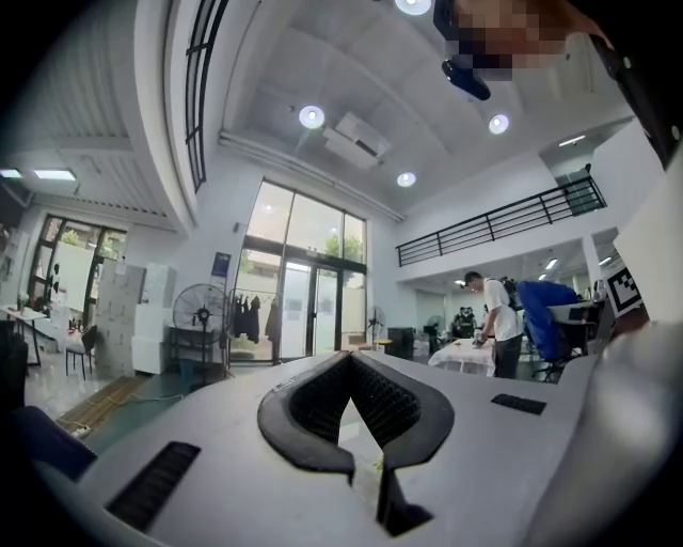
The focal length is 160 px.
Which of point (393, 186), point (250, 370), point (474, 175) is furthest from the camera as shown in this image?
point (393, 186)

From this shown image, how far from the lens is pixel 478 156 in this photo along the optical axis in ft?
11.245

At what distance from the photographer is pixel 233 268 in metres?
2.666

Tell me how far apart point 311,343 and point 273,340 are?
0.903m

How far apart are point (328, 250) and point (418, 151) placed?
410.7 centimetres

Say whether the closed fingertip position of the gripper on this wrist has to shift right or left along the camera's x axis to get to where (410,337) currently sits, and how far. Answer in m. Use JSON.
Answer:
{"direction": "right", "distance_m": 1.702}

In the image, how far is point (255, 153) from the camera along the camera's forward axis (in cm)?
292.8

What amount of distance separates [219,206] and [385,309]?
495.7cm

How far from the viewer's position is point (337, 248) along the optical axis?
4495 mm

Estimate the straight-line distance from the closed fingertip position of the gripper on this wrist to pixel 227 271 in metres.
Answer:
3.333

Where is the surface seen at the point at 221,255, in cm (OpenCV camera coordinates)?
(-235.2, -30.2, 256.0)

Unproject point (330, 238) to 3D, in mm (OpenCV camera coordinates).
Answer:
(-485, -927, 4417)

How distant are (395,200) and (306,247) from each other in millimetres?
4121

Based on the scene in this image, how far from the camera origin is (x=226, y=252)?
263.0 centimetres

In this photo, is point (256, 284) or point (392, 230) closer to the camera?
point (256, 284)

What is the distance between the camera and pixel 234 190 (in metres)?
2.862

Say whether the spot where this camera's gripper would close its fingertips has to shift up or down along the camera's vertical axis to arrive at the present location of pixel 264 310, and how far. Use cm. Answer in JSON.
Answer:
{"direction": "down", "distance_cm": 71.9}

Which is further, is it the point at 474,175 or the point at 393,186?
the point at 393,186

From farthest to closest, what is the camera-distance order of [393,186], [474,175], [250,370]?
[393,186] > [474,175] > [250,370]

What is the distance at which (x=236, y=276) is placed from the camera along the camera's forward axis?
2.777m

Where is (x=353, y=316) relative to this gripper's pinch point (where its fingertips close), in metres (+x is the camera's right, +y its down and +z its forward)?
(0.156, 1.172, 4.221)

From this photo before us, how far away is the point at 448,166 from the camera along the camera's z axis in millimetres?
4278

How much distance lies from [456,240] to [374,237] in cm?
245.3

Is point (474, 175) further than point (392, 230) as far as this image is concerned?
No

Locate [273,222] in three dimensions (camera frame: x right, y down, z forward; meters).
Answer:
(-1.731, -1.156, 3.504)

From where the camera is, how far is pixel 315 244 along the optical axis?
4.090 meters

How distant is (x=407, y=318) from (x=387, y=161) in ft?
17.199
